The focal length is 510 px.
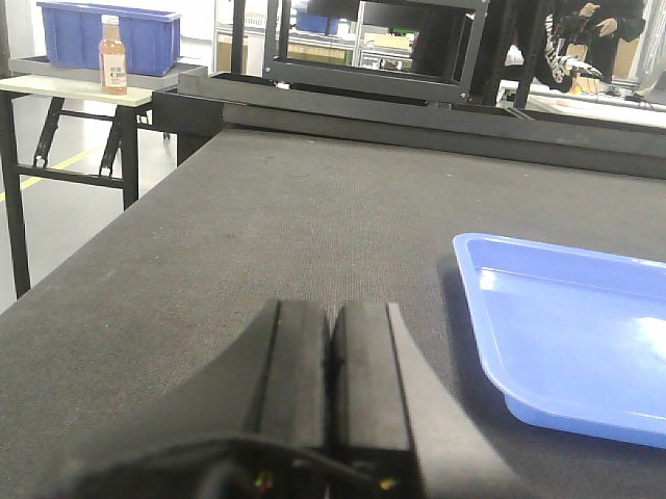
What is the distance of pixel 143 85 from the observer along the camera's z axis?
4.415 ft

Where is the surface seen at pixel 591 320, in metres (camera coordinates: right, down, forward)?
(0.232, 0.081, 0.445)

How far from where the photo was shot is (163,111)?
1.194 metres

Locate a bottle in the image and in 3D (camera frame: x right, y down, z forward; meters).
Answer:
(113,57), at (-0.487, -0.398, 1.218)

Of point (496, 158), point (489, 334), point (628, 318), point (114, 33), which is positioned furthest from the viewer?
point (114, 33)

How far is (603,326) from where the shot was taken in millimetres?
437

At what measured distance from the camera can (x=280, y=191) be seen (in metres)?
0.681

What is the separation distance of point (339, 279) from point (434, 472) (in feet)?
1.323

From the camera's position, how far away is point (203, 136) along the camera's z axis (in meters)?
1.138

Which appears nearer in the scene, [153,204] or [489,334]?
[489,334]

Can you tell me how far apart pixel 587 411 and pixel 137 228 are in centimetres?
42.3

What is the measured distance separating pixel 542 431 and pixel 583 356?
0.113m

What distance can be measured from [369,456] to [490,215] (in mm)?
643

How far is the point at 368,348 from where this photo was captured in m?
0.094

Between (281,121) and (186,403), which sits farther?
(281,121)

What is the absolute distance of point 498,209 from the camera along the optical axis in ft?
2.303

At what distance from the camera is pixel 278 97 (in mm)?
950

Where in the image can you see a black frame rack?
(364,79)

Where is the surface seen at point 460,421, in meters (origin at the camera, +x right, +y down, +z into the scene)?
(0.021, 0.029, 0.077)

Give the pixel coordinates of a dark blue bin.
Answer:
(150, 44)
